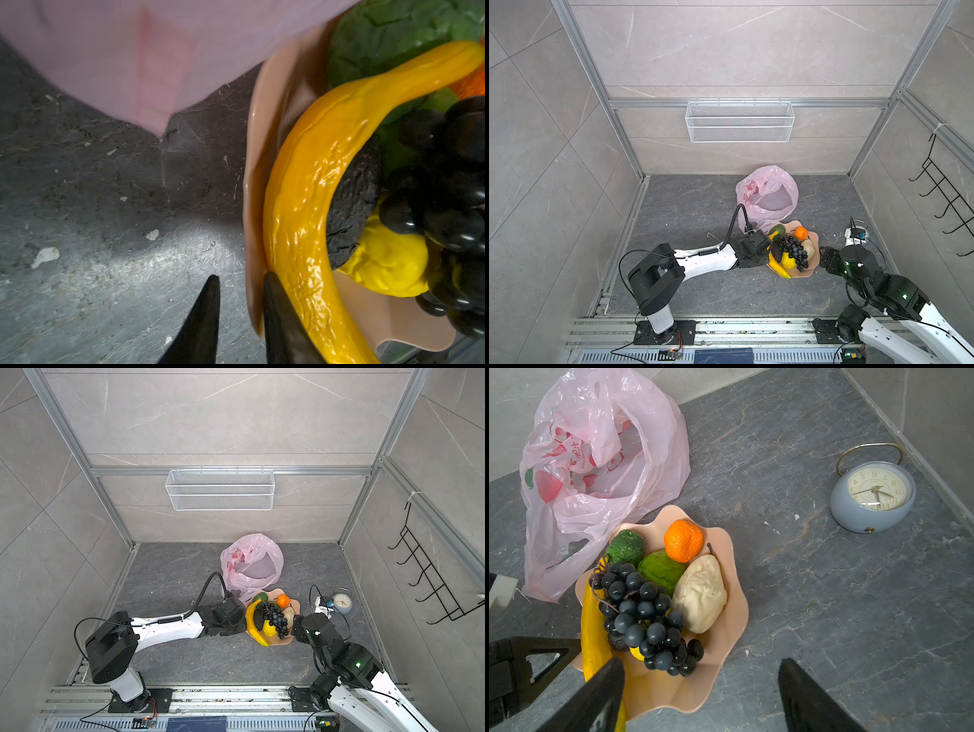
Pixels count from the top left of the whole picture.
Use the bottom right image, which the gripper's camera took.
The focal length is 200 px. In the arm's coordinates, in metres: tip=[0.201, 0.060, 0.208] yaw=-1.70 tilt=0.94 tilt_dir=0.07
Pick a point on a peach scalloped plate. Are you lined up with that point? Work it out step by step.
Peach scalloped plate: at (675, 694)
Where the gripper would land, going straight down: (740, 657)
Gap right in the image ≈ -0.072 m
Gap up in the image ≈ -0.035 m
Image right, in the arm's axes = (cos(yaw), sin(yaw)) = (cos(-1.70), sin(-1.70)) = (-0.129, -0.992)
Image up, in the arm's axes = (-sin(yaw), cos(yaw)) = (0.992, -0.129)
Move = gap right × image right + gap up × image up = -0.072 × (-0.129, -0.992) + (-0.035) × (0.992, -0.129) = (-0.025, 0.076) m
Target = tip + move = (0.201, 0.060) + (-0.025, 0.076) = (0.176, 0.136) m
Distance to move = √((-0.025)² + 0.076²) = 0.080 m
Lined up (within 0.02 m)? 0.080 ≥ 0.02, so no
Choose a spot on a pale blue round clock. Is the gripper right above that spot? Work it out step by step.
Pale blue round clock: at (872, 497)
Where the gripper would land, going straight down: (740, 657)
Gap right in the image ≈ 0.188 m
Gap up in the image ≈ 0.171 m
Image right, in the arm's axes = (cos(yaw), sin(yaw)) = (cos(-1.70), sin(-1.70)) = (-0.129, -0.992)
Image up, in the arm's axes = (-sin(yaw), cos(yaw)) = (0.992, -0.129)
Move = gap right × image right + gap up × image up = 0.188 × (-0.129, -0.992) + 0.171 × (0.992, -0.129) = (0.145, -0.209) m
Target = tip + move = (0.201, 0.060) + (0.145, -0.209) = (0.346, -0.149) m
Distance to move = √(0.145² + (-0.209)²) = 0.254 m
Lined up (within 0.02 m)? 0.254 ≥ 0.02, so no
